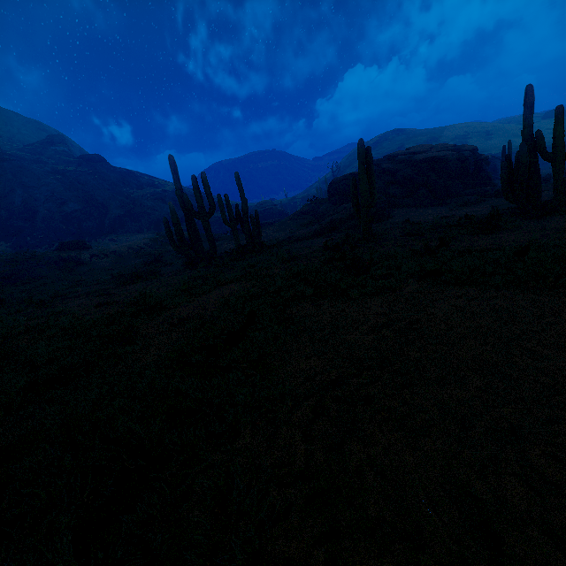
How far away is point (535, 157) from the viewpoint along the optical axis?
8.99 metres

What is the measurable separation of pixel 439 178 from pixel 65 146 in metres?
67.1

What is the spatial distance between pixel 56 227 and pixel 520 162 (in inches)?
1748

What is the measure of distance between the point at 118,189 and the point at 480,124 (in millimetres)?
85136

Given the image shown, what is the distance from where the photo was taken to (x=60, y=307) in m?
9.10

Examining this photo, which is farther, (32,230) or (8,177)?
(8,177)

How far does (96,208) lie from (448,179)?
43114 mm

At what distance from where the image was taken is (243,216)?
13.6m

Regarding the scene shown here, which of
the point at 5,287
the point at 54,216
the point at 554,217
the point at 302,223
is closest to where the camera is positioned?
the point at 554,217

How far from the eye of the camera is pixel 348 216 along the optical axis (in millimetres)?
16859

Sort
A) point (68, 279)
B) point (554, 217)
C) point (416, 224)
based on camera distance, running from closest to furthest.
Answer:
point (554, 217) → point (416, 224) → point (68, 279)

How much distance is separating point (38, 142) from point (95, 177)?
65.5 ft

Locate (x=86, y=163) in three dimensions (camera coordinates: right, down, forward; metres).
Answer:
(-35.07, -21.36, 50.44)

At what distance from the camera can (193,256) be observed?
590 inches

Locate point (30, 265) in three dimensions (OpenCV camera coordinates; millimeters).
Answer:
(-17621, -1204, 19750)

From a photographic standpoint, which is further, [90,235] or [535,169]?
[90,235]

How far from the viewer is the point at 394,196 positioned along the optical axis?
2041 cm

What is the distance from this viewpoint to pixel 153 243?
1070 inches

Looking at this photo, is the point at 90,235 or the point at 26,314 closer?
the point at 26,314

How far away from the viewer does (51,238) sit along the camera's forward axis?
110ft

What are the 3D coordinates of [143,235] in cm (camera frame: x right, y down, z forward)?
(-1787, -607, 3631)

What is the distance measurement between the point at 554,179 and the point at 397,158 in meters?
16.0

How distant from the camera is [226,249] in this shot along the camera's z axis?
19656 millimetres
